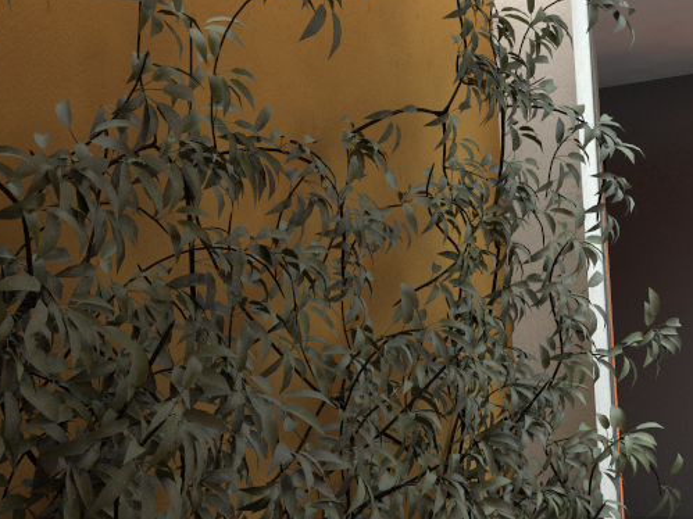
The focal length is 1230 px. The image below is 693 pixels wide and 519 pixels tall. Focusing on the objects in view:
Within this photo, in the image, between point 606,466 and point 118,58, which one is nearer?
point 118,58

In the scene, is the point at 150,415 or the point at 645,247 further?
the point at 645,247

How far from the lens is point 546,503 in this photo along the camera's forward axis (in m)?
3.16

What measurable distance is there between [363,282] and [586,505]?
0.88m

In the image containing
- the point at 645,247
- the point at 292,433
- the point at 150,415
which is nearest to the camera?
the point at 150,415

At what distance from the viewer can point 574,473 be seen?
3.44 metres

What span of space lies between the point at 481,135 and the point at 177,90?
1.71m

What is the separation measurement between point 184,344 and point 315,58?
0.80 meters

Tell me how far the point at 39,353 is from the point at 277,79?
1171 mm

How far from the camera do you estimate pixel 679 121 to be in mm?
6539

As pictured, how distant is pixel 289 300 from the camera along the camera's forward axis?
89.2 inches

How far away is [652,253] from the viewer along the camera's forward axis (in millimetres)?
6618

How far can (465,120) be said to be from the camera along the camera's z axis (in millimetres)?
3423

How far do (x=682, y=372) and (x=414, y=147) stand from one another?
381cm

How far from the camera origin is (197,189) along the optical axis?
6.63 ft

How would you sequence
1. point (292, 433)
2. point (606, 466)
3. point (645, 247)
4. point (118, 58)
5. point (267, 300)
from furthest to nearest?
1. point (645, 247)
2. point (606, 466)
3. point (292, 433)
4. point (118, 58)
5. point (267, 300)

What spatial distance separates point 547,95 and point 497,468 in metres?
0.99

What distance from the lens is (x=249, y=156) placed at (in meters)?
2.23

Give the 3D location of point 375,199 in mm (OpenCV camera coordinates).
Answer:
(73, -146, 3016)

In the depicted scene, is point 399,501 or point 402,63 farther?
point 402,63

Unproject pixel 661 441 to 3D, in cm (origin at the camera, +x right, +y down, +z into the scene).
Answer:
(172, 100, 657)

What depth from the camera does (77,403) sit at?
6.04 ft

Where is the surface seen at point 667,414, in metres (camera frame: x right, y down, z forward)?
(1.75, 0.84, 6.56)
